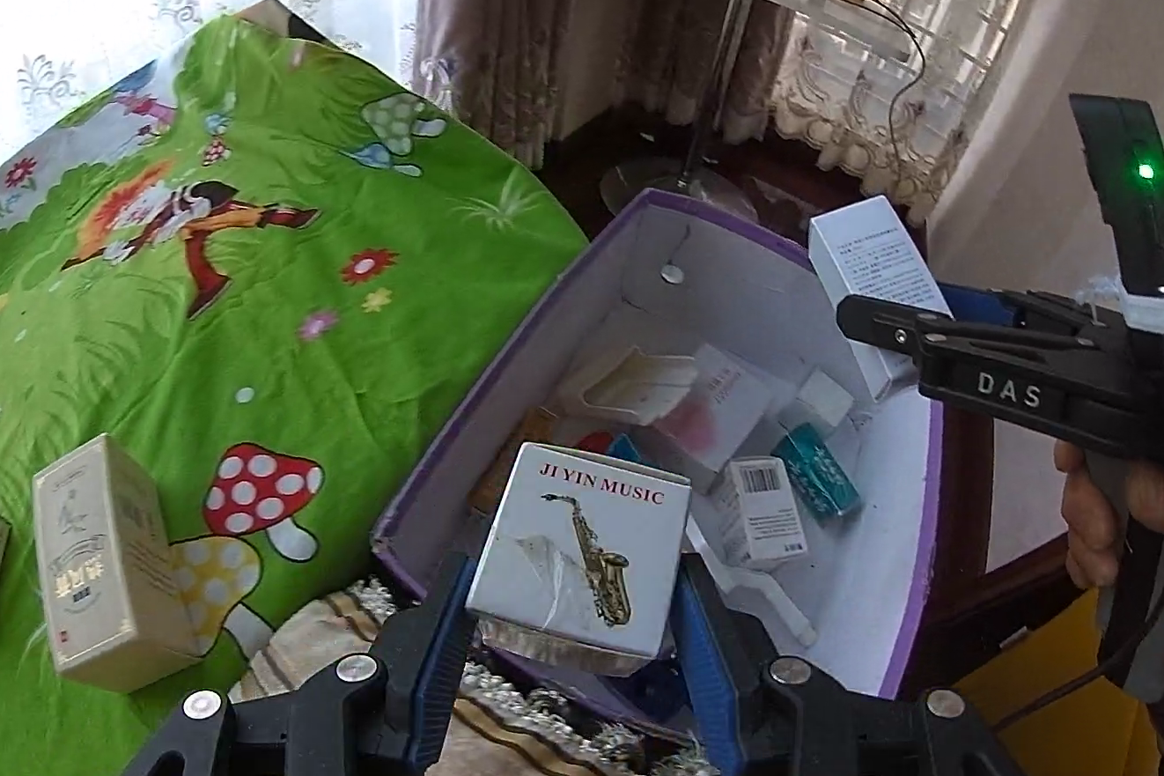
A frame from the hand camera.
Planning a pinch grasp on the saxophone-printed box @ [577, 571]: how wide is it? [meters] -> 0.039 meters
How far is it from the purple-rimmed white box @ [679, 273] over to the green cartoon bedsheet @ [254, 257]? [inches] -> 12.2 inches
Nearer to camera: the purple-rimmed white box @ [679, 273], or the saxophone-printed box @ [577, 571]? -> the saxophone-printed box
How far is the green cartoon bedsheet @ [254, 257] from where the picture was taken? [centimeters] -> 29.9 centimeters
